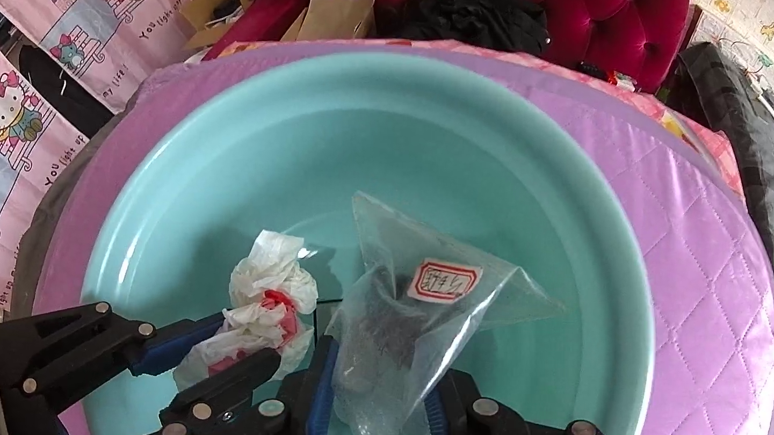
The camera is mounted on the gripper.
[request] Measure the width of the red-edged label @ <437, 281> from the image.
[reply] 0.5 inches
